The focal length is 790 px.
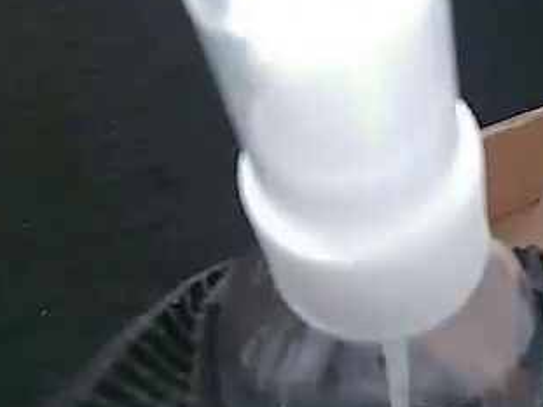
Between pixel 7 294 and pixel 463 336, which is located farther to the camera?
pixel 7 294

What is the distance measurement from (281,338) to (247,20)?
4.9 cm

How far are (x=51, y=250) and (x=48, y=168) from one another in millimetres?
33

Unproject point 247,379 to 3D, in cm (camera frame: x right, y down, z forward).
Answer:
(-0.3, 2.3, 10.8)

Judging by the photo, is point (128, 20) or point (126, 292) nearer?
point (126, 292)

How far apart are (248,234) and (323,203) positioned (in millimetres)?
180

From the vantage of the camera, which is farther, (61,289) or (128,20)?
(128,20)

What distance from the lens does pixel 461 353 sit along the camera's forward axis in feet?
0.322

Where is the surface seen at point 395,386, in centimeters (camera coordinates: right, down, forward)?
(1.5, 2.3, 9.9)

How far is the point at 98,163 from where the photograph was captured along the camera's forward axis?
0.272m

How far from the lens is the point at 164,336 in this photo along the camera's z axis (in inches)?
4.53

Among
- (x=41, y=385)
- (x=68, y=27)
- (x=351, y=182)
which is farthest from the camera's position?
(x=68, y=27)

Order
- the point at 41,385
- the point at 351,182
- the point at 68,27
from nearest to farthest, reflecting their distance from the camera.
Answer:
the point at 351,182, the point at 41,385, the point at 68,27

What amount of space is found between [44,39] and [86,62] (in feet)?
0.066

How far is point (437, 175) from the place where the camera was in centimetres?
8.0

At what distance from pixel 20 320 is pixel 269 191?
0.170 meters

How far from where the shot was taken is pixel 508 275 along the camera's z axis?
0.104 metres

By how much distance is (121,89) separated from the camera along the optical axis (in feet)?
0.968

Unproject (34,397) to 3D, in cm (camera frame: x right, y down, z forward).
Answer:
(-6.1, 5.0, 22.0)

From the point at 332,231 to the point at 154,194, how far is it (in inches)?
7.43

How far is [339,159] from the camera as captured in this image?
0.074 meters

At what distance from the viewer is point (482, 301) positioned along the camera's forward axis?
0.098 metres

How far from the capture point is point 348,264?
0.083 metres
